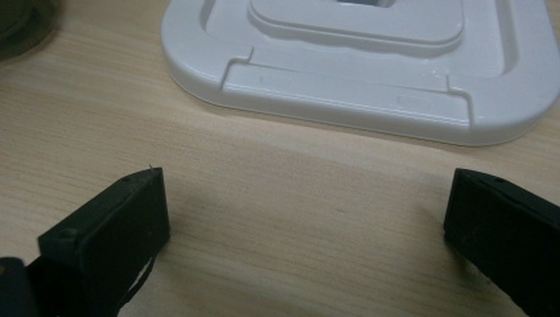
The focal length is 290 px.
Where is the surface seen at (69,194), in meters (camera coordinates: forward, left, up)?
(0.105, 0.078, -0.014)

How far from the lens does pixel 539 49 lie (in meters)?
0.118

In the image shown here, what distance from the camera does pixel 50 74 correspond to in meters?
0.131

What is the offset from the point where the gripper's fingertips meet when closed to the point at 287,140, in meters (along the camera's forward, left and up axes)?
(0.002, 0.006, 0.014)

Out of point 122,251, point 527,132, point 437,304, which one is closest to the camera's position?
point 122,251

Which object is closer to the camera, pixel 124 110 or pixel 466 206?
pixel 466 206

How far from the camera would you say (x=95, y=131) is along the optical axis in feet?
0.384

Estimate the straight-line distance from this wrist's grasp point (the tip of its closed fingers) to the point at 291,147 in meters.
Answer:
0.012

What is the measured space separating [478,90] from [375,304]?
8.8 cm

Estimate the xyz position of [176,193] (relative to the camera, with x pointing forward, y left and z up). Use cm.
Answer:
(10.5, 3.8, -1.3)

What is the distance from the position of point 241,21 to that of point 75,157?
0.306ft

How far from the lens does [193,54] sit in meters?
0.119

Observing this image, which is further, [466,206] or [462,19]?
[462,19]

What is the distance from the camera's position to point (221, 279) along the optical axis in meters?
0.092

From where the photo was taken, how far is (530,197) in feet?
0.212

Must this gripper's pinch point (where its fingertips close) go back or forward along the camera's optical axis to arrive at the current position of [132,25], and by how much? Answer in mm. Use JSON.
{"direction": "forward", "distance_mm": 32}

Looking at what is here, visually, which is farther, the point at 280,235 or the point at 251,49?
the point at 251,49

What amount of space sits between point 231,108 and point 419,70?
0.082 metres

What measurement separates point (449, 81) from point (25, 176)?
0.550ft

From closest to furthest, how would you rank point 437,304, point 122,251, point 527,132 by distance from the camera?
point 122,251
point 437,304
point 527,132

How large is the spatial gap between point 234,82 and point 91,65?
0.074 m

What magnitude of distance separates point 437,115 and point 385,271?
0.196 ft

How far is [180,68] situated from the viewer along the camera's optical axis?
0.118 meters

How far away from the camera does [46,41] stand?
5.52 inches

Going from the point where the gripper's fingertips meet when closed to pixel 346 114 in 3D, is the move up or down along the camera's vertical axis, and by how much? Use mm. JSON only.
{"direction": "up", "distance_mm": 24}

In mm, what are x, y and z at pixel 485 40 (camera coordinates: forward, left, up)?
(129, -93, 53)

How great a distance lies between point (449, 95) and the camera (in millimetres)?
110
